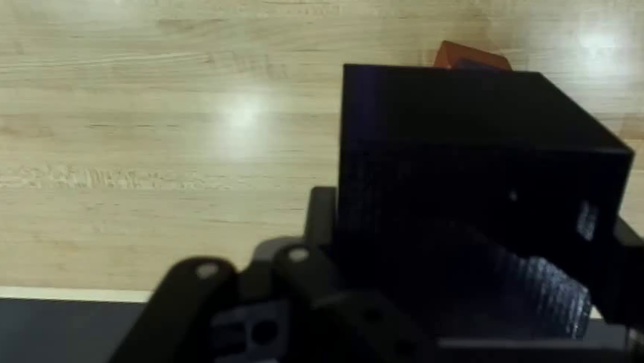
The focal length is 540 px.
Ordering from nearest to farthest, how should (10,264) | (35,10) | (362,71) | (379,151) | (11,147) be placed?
(379,151) → (362,71) → (35,10) → (11,147) → (10,264)

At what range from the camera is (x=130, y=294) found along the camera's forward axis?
59.6cm

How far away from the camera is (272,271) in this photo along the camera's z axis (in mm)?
117

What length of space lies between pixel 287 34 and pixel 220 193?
6.58 inches

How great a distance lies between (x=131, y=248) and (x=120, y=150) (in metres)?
0.12

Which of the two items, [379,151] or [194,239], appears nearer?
[379,151]

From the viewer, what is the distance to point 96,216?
1.767ft

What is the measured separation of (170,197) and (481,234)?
42.3 cm

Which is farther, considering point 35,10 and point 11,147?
point 11,147

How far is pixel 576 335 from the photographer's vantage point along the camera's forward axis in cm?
13.7

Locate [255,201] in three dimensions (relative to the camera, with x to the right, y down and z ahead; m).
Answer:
(-0.060, 0.018, 0.499)

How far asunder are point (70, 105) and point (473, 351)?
455 millimetres

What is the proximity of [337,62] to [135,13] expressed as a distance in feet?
0.51

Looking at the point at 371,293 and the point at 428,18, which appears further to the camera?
the point at 428,18

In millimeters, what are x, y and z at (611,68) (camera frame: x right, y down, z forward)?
(211, -83, 383)

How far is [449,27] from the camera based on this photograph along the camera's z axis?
384 millimetres

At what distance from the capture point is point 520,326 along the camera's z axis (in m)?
0.14

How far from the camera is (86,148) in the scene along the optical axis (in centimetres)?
49.3

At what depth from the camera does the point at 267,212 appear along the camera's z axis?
504 millimetres

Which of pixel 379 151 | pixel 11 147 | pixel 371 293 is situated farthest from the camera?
pixel 11 147

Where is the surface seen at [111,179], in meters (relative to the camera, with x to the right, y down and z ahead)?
(-0.192, -0.002, 0.511)

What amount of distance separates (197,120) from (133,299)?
24.5 cm

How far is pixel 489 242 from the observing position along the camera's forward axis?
12.7cm
